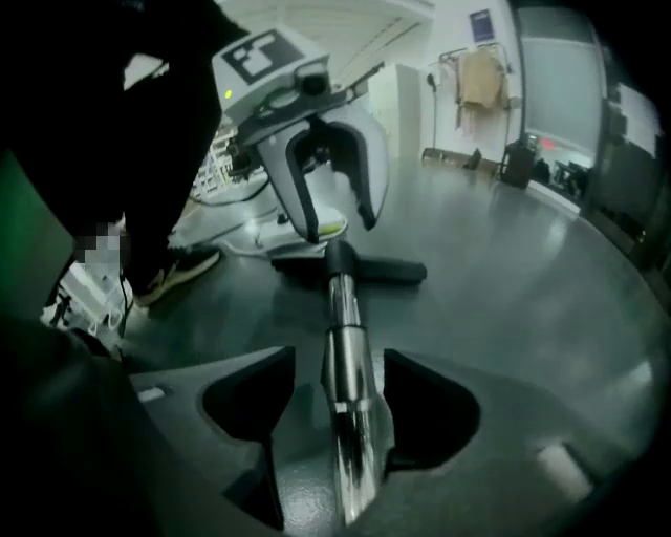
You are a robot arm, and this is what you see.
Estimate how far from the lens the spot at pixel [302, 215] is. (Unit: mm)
115 millimetres

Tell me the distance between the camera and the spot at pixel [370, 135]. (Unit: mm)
105 millimetres

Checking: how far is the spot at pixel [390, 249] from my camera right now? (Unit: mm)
337 millimetres

